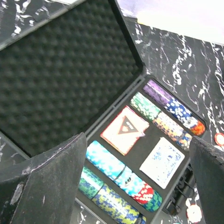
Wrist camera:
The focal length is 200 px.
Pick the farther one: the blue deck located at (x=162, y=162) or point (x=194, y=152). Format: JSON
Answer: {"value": "blue deck located at (x=162, y=162)"}
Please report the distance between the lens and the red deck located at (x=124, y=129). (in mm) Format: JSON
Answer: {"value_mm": 422}
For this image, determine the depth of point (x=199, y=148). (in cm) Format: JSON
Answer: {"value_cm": 11.6}
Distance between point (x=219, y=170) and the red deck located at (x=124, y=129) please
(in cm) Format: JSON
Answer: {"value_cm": 33.7}
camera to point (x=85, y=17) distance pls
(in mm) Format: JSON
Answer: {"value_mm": 405}
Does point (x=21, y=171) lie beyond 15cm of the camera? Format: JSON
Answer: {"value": false}
